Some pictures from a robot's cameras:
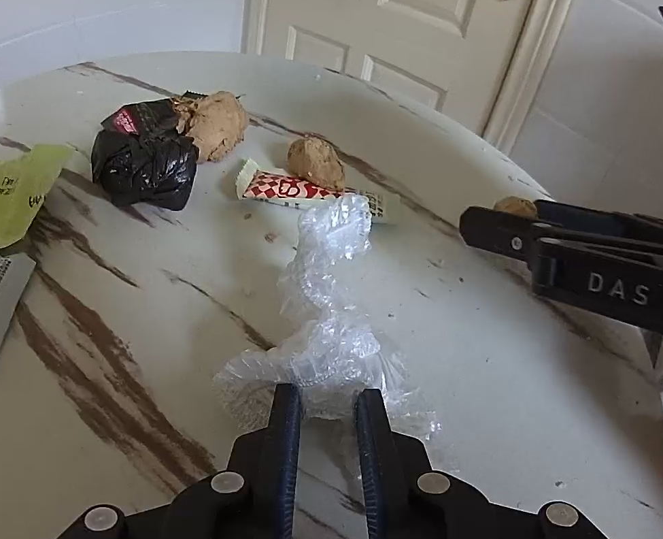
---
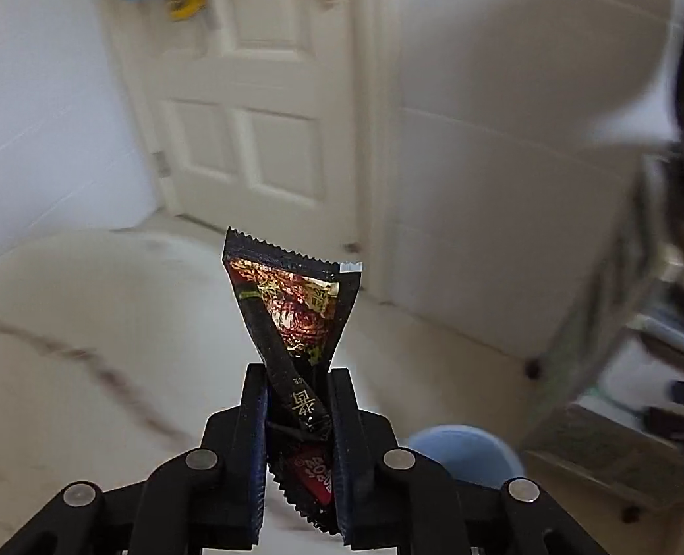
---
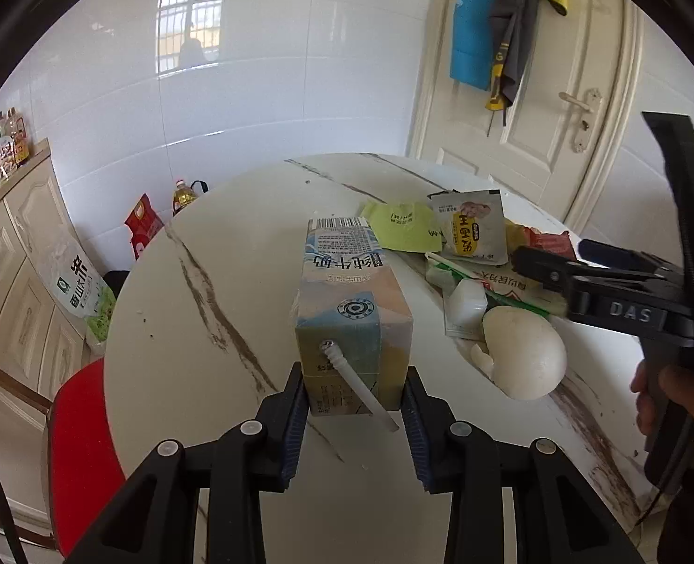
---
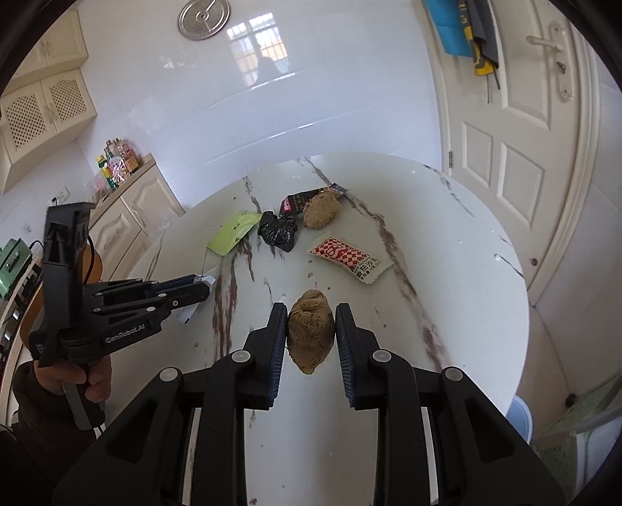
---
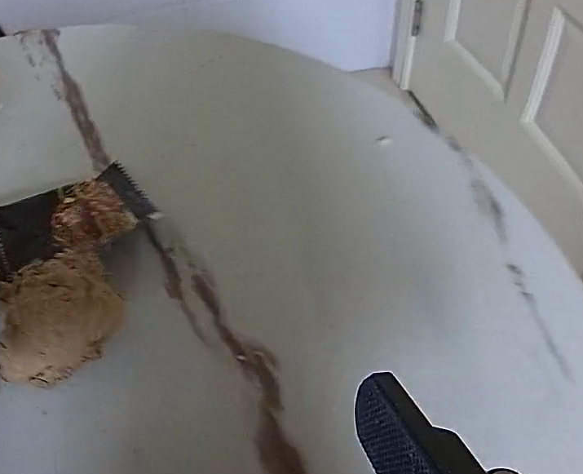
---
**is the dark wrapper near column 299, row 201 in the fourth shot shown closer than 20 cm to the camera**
Nope.

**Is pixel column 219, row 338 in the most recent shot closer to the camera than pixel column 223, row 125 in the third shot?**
Yep.

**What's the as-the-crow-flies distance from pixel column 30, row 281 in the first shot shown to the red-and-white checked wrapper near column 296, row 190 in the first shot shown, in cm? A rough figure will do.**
About 15 cm.

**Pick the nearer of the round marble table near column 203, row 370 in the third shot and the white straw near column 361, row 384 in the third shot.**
The white straw.

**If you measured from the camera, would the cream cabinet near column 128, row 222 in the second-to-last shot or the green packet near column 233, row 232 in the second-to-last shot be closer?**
The green packet.

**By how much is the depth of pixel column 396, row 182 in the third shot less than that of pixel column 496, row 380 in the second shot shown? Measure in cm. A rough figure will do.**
60 cm.

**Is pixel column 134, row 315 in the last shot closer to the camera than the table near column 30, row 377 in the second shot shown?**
Yep.

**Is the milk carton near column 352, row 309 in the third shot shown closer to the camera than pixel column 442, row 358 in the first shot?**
Yep.

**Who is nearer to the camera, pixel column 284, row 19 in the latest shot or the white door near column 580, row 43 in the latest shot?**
The white door near column 580, row 43 in the latest shot.

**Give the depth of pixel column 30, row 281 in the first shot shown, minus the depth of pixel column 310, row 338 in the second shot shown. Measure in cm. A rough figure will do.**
7 cm.

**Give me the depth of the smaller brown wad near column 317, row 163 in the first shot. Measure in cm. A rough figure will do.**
About 23 cm.

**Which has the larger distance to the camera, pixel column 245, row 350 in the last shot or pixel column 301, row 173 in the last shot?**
Pixel column 301, row 173 in the last shot.

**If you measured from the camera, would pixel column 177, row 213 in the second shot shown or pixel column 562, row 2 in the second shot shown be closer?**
Pixel column 562, row 2 in the second shot shown.

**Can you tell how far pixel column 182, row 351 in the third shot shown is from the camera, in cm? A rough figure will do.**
About 21 cm.

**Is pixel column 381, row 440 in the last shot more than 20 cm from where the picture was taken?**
Nope.

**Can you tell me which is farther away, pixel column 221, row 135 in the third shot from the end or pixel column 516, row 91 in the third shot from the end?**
Pixel column 221, row 135 in the third shot from the end.

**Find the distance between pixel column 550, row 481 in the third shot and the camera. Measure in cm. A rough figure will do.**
About 5 cm.

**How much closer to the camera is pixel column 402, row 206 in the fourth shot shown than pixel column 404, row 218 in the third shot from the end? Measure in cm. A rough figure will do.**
7 cm.

